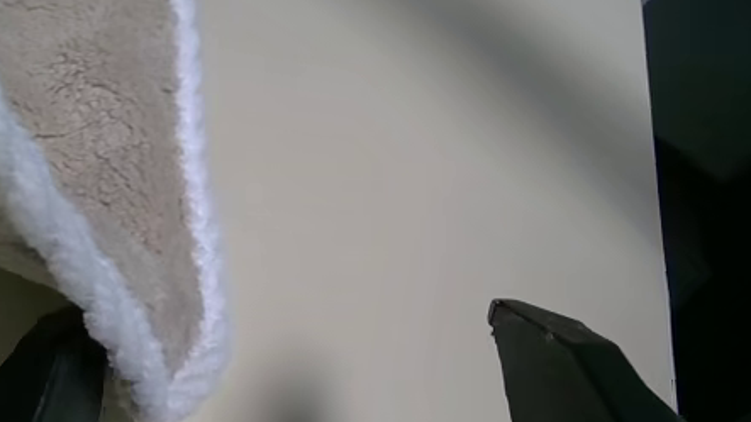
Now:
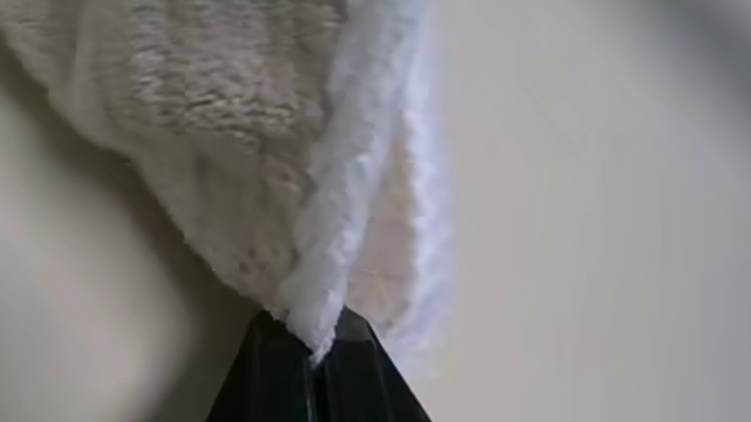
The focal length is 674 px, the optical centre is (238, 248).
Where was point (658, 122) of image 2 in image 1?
[483, 161]
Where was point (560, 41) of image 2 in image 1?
[385, 97]
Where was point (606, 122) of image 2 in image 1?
[432, 168]
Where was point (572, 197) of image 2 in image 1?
[400, 244]
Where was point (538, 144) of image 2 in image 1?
[365, 198]
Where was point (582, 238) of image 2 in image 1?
[410, 281]
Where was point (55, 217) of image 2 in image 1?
out of view
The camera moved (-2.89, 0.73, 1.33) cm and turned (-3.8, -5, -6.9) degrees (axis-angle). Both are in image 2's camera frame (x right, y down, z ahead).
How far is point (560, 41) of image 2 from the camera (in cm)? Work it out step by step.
Same point in image 1: (385, 97)
Lens distortion: small
With the camera's turn undone = (385, 97) rotated by (3.8, 5, 6.9) degrees = (472, 68)
Disparity in x = 472 − 560 = -88 px
Pixels from centre = 472 − 238 = 234 px
Depth = (focal length × move right − pixels from centre × move ahead) ÷ disparity = (674 × (-2.89) − 234 × 1.33) ÷ (-88) = (-1947.86 − 311.22) ÷ (-88) = -2259.08 ÷ (-88) = 25.7 cm
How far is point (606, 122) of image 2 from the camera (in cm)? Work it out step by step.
Same point in image 1: (432, 168)
Lens distortion: small
With the camera's turn undone = (432, 168) rotated by (3.8, 5, 6.9) degrees = (511, 148)
Disparity in x = 511 − 606 = -95 px
Pixels from centre = 511 − 238 = 273 px
Depth = (focal length × move right − pixels from centre × move ahead) ÷ disparity = (674 × (-2.89) − 273 × 1.33) ÷ (-95) = (-1947.86 − 363.09) ÷ (-95) = -2310.95 ÷ (-95) = 24.3 cm
